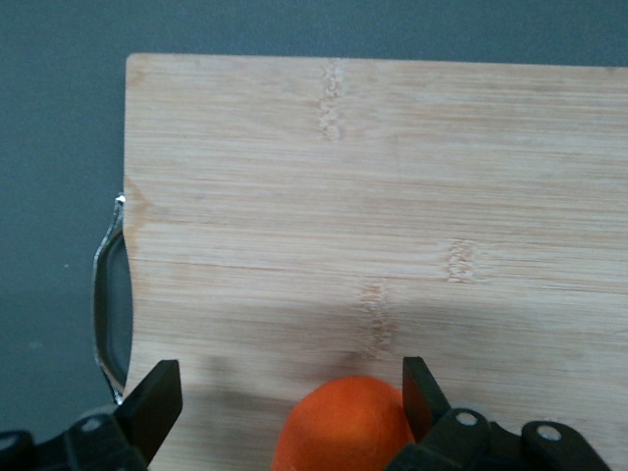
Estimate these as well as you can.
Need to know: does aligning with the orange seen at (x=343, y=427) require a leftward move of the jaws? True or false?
false
